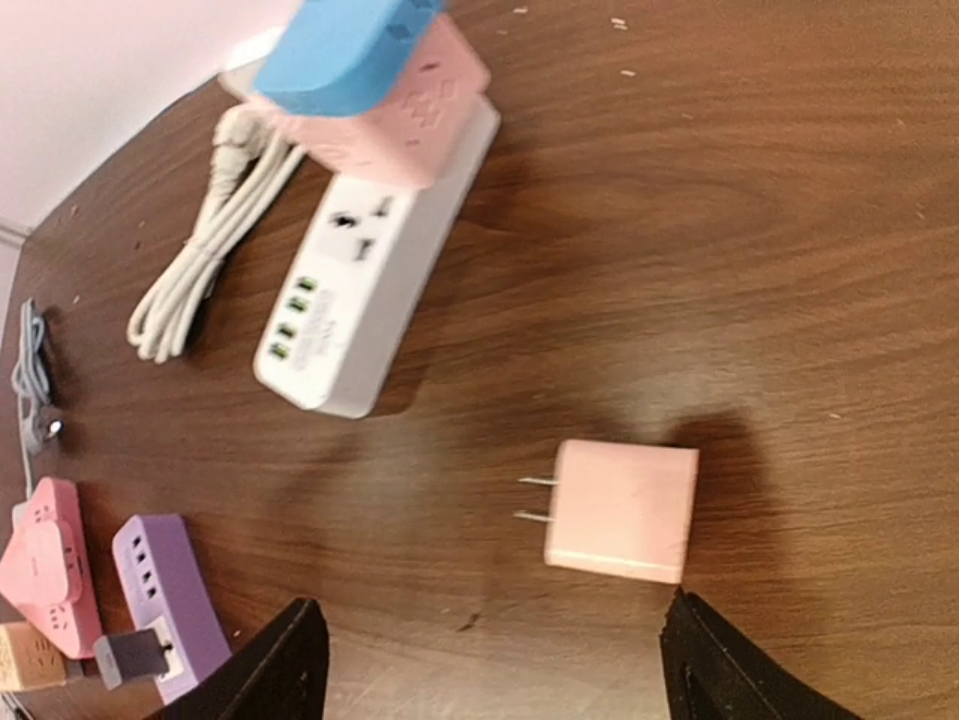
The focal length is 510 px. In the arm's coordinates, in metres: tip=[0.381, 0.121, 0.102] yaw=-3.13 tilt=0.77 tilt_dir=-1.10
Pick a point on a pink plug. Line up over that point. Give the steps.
Pink plug: pixel (622, 510)
Going straight down, the gripper lands at: (574, 578)
Offset right in the picture: about 0.016 m
Offset up in the picture: about 0.021 m
Picture right, in the arm's axes = (cos(yaw), sin(yaw)) = (cos(-3.13), sin(-3.13)) = (-1.000, -0.012)
Picture up, in the arm's axes = (-sin(yaw), cos(yaw)) = (0.012, -1.000)
Move = offset right * picture right + offset up * picture up = 0.016 * (-1.000, -0.012) + 0.021 * (0.012, -1.000) = (-0.016, -0.021) m
Goal = tip + move = (0.381, 0.121) + (-0.016, -0.021) = (0.365, 0.100) m
Length of the move = sqrt((-0.016)^2 + (-0.021)^2) = 0.026 m
Lined up before the move (within 0.02 m)? 0.026 >= 0.02, so no
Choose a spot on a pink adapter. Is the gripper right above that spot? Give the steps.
Pink adapter: pixel (397, 128)
Going straight down, the gripper lands at: (574, 578)
Offset right in the picture: about -0.040 m
Offset up in the picture: about 0.145 m
Picture right, in the arm's axes = (cos(yaw), sin(yaw)) = (cos(-3.13), sin(-3.13)) = (-1.000, -0.012)
Picture up, in the arm's axes = (-sin(yaw), cos(yaw)) = (0.012, -1.000)
Move = offset right * picture right + offset up * picture up = -0.040 * (-1.000, -0.012) + 0.145 * (0.012, -1.000) = (0.042, -0.145) m
Goal = tip + move = (0.381, 0.121) + (0.042, -0.145) = (0.423, -0.024) m
Length of the move = sqrt(0.042^2 + (-0.145)^2) = 0.151 m
Lined up (within 0.02 m)? 0.151 >= 0.02, so no
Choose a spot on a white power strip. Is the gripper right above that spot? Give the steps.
White power strip: pixel (375, 278)
Going straight down, the gripper lands at: (574, 578)
Offset right in the picture: about -0.071 m
Offset up in the picture: about 0.109 m
Picture right, in the arm's axes = (cos(yaw), sin(yaw)) = (cos(-3.13), sin(-3.13)) = (-1.000, -0.012)
Picture up, in the arm's axes = (-sin(yaw), cos(yaw)) = (0.012, -1.000)
Move = offset right * picture right + offset up * picture up = -0.071 * (-1.000, -0.012) + 0.109 * (0.012, -1.000) = (0.072, -0.108) m
Goal = tip + move = (0.381, 0.121) + (0.072, -0.108) = (0.453, 0.013) m
Length of the move = sqrt(0.072^2 + (-0.108)^2) = 0.130 m
Lined up (within 0.02 m)? 0.130 >= 0.02, so no
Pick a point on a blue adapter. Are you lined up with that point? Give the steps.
Blue adapter: pixel (345, 53)
Going straight down, the gripper lands at: (574, 578)
Offset right in the picture: about -0.029 m
Offset up in the picture: about 0.137 m
Picture right, in the arm's axes = (cos(yaw), sin(yaw)) = (cos(-3.13), sin(-3.13)) = (-1.000, -0.012)
Picture up, in the arm's axes = (-sin(yaw), cos(yaw)) = (0.012, -1.000)
Move = offset right * picture right + offset up * picture up = -0.029 * (-1.000, -0.012) + 0.137 * (0.012, -1.000) = (0.031, -0.137) m
Goal = tip + move = (0.381, 0.121) + (0.031, -0.137) = (0.412, -0.016) m
Length of the move = sqrt(0.031^2 + (-0.137)^2) = 0.140 m
Lined up (within 0.02 m)? 0.140 >= 0.02, so no
